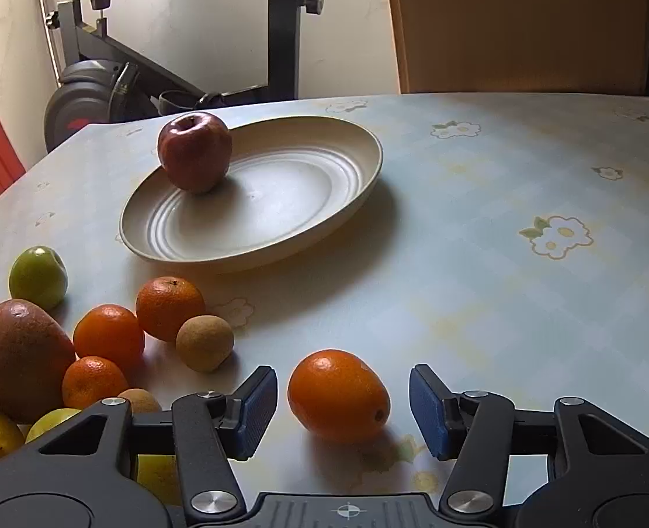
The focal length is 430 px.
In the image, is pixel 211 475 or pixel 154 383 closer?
pixel 211 475

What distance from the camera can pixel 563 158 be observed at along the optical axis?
29.8 cm

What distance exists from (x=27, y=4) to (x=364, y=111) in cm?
134.5

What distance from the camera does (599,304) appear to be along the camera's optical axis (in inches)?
7.48

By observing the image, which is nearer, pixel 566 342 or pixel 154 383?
pixel 566 342

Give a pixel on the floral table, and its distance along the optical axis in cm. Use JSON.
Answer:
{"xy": [568, 191], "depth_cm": 26.4}

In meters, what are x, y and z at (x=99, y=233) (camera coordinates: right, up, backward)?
(-0.195, 0.027, -0.342)

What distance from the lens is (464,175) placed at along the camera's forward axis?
0.988 feet

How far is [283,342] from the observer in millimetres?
216

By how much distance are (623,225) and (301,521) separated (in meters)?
0.267

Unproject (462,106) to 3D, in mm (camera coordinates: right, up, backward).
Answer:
(136, 158, -401)

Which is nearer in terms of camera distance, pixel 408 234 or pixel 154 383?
pixel 154 383

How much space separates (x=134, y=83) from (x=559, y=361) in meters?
1.034

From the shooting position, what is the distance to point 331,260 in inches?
10.11

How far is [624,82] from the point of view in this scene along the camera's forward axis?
40.0 centimetres

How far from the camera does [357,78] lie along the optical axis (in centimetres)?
108.4

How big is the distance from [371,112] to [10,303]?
36.0cm

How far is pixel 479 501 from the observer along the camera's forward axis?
0.181ft
